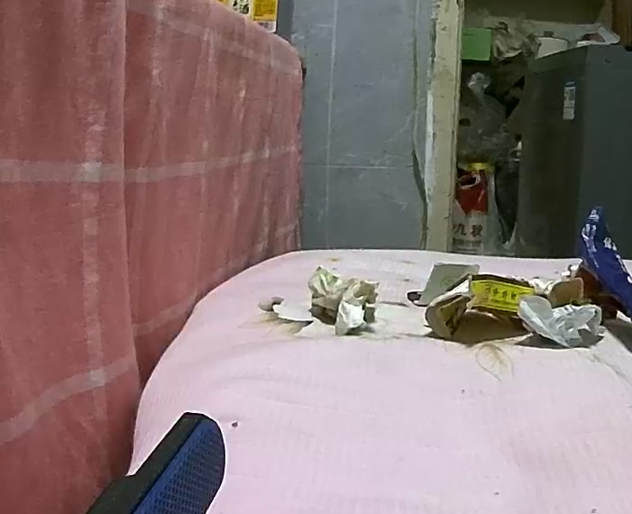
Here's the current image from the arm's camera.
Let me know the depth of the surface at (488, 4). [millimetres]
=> That's 1953 mm.
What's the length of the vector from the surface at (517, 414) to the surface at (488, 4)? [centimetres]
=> Best guess: 210.3 cm.
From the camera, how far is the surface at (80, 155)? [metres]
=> Roughly 0.265 m.
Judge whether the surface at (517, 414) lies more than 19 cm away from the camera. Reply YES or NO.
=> YES
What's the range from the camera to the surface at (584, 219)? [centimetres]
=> It's about 120.4 cm away.
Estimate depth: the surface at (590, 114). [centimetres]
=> Around 114.3 cm.
